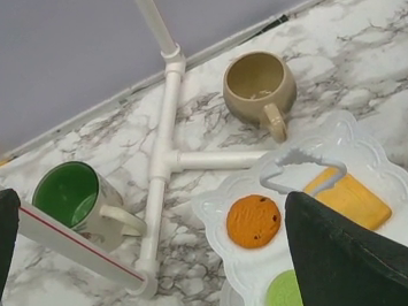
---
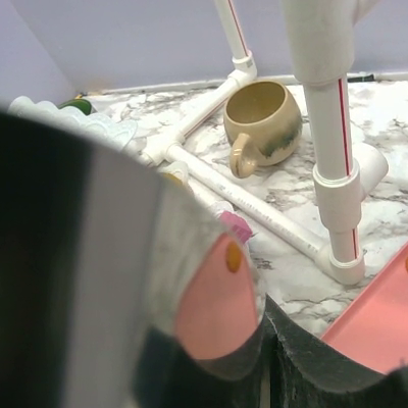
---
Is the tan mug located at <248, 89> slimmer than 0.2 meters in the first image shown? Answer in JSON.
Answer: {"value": true}
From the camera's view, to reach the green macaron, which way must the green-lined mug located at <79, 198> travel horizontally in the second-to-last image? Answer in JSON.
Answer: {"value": "right"}
